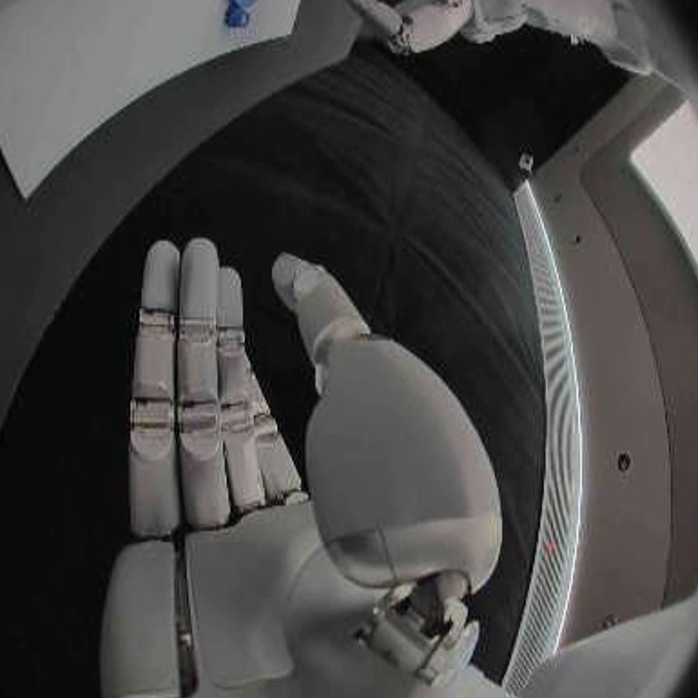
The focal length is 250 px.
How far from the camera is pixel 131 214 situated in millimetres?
176

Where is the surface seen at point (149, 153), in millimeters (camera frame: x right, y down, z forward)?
(-196, -167, 163)

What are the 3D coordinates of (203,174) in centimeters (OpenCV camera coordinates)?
(-17.1, -17.6, 23.6)

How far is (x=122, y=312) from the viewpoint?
6.19 inches

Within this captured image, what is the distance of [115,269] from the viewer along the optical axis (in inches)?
6.23

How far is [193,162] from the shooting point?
22.9 centimetres

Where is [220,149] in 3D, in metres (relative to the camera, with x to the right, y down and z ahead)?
(-0.164, -0.220, 0.257)

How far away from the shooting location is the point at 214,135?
0.26 metres

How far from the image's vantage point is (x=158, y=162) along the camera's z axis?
0.18 meters

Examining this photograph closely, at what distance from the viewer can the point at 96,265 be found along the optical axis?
0.484ft

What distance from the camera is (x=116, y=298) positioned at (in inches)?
6.13

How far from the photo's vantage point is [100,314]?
144 millimetres
